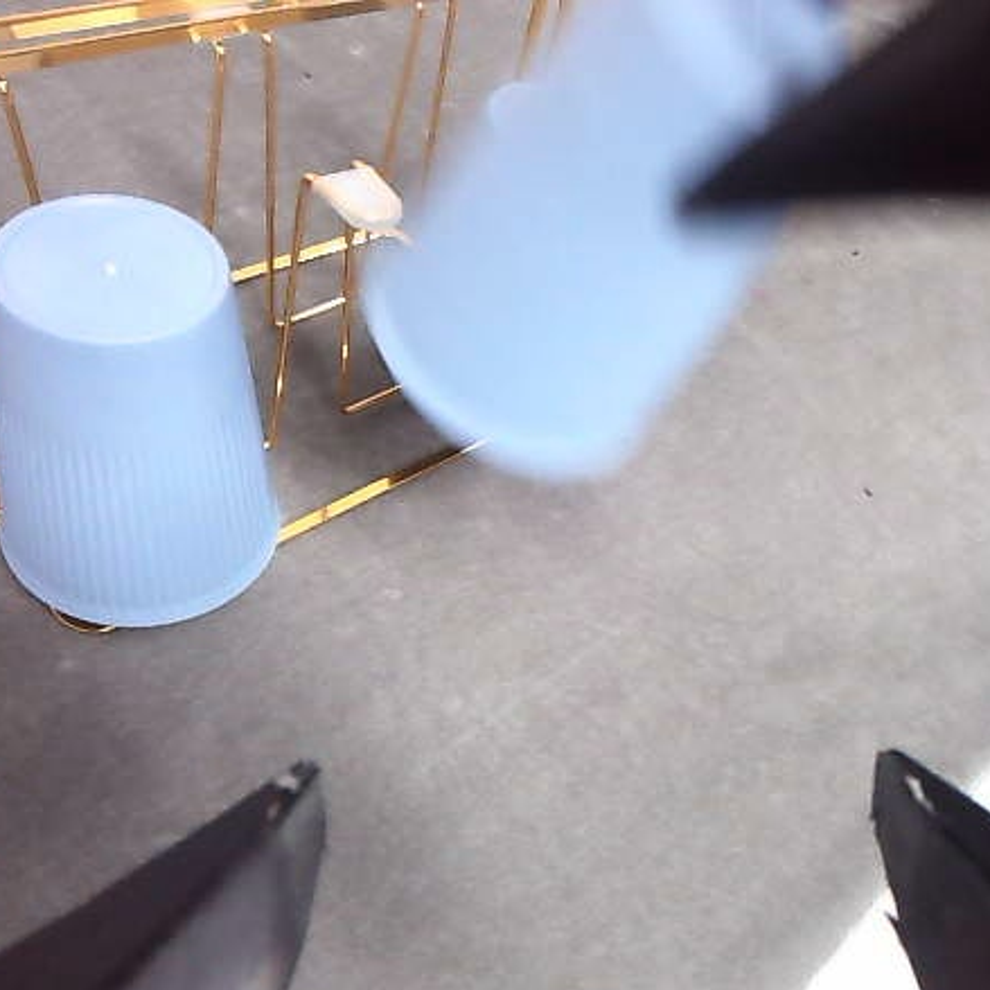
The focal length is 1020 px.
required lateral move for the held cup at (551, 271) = left
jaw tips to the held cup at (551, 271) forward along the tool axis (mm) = 107
